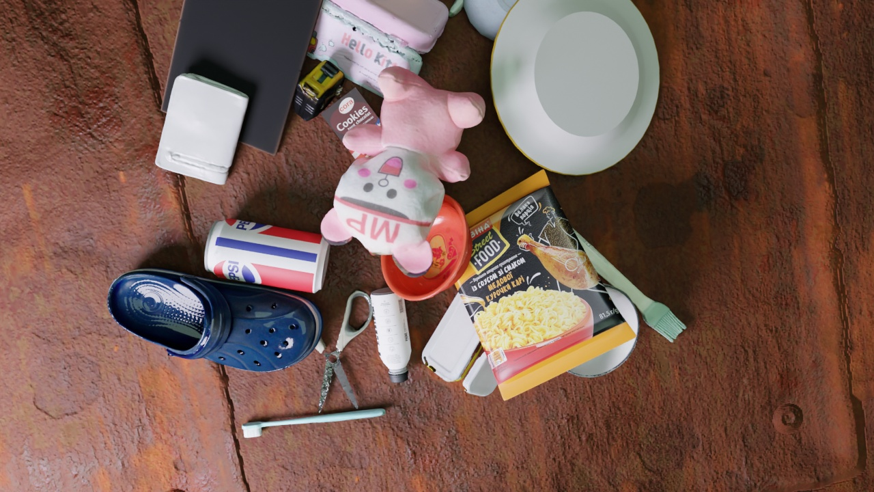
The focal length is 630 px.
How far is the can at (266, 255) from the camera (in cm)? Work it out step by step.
Opposite edges: (205, 244), (327, 266)
Actual span parallel to the image plane ≈ 14.5 cm
Apparent span = sqrt((327 - 205)^2 + (266 - 244)^2) = 124 px
Distance from the camera = focal length * actual span / apparent span = 630 * 14.5 / 124 = 73.7 cm
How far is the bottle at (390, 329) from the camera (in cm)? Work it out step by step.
Opposite edges: (386, 287), (400, 382)
Actual span parallel to the image plane ≈ 11.8 cm
Apparent span = sqrt((400 - 386)^2 + (382 - 287)^2) = 96 px
Distance from the camera = focal length * actual span / apparent span = 630 * 11.8 / 96 = 77.4 cm
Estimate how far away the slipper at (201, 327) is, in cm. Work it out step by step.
Opposite edges: (107, 302), (321, 338)
Actual span parallel to the image plane ≈ 25.2 cm
Apparent span = sqrt((321 - 107)^2 + (338 - 302)^2) = 217 px
Distance from the camera = focal length * actual span / apparent span = 630 * 25.2 / 217 = 73.2 cm
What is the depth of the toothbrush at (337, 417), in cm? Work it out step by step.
Opposite edges: (243, 431), (385, 410)
Actual span parallel to the image plane ≈ 18.2 cm
Apparent span = sqrt((385 - 243)^2 + (431 - 410)^2) = 144 px
Distance from the camera = focal length * actual span / apparent span = 630 * 18.2 / 144 = 79.6 cm
